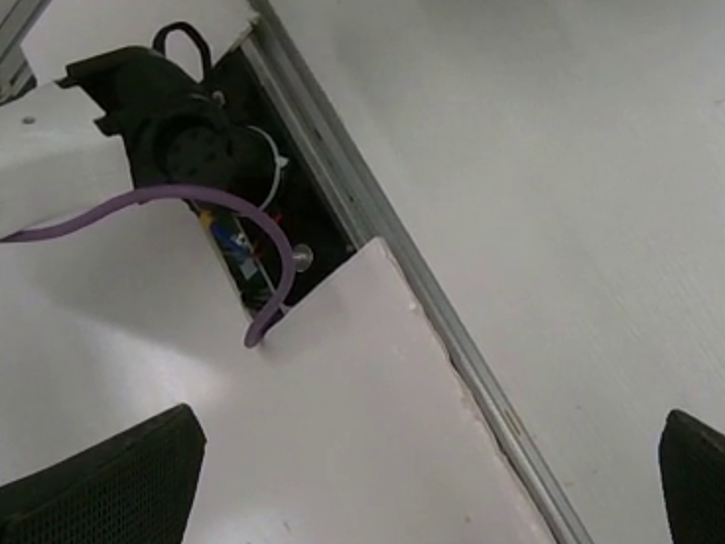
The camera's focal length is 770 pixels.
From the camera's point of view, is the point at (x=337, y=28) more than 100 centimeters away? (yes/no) No.
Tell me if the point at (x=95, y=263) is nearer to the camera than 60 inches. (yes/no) Yes.
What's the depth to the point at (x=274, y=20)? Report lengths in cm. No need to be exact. 61 centimeters.
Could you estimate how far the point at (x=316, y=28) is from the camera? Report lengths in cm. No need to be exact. 59 centimeters.
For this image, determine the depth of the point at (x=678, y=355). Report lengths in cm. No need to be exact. 41 centimeters.
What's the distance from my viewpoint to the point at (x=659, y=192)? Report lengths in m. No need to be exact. 0.43 meters.
